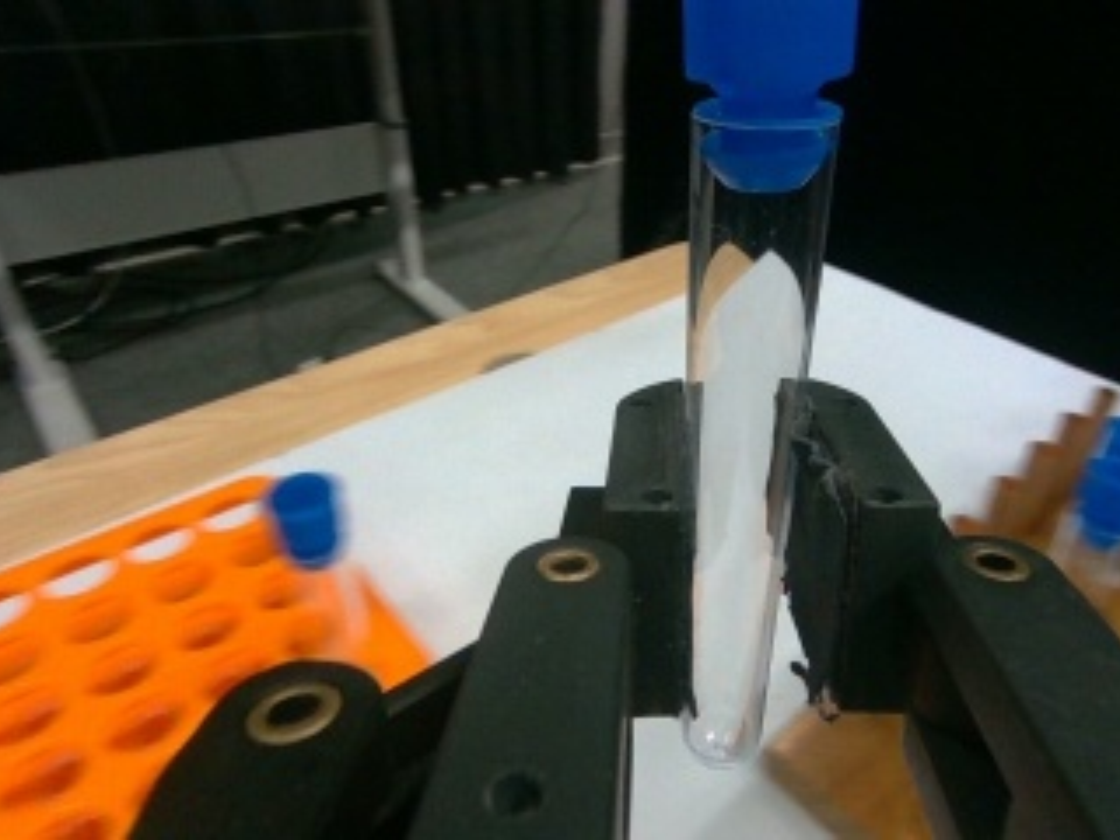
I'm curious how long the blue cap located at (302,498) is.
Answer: 2.1 centimeters.
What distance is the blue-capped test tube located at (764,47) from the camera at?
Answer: 5.7 centimeters.
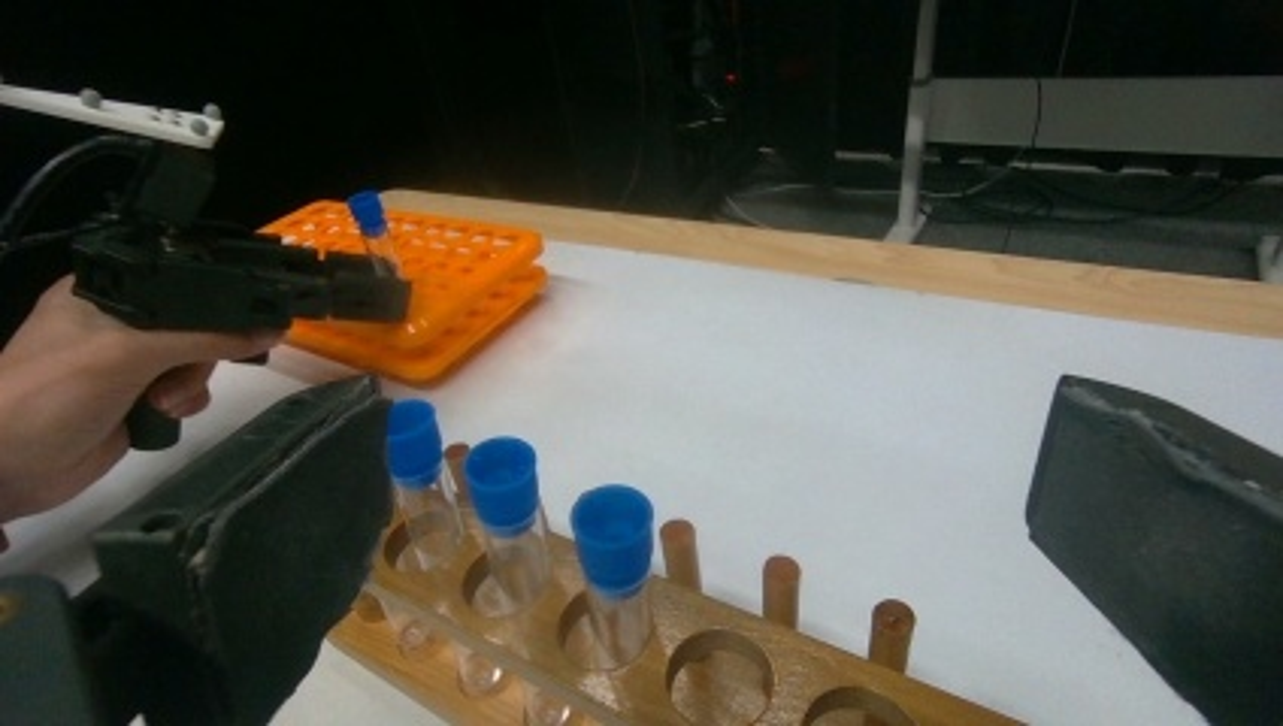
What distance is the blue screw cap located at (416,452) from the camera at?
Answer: 16.1 centimeters.
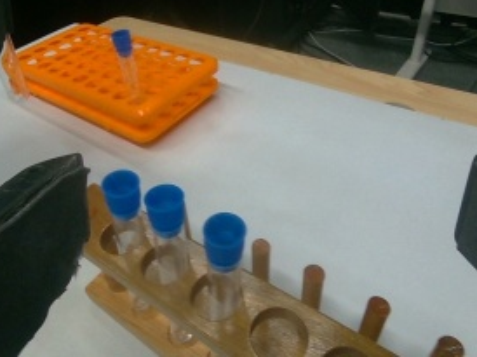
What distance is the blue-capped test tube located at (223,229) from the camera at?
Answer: 14.5 centimeters.
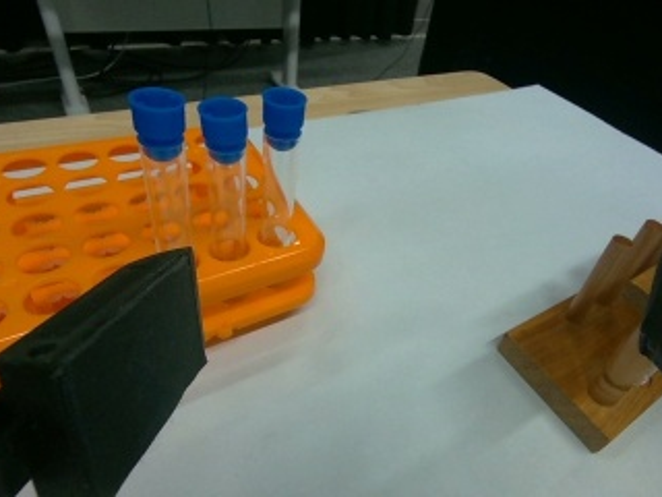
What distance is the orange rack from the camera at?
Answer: 19.6 centimeters.
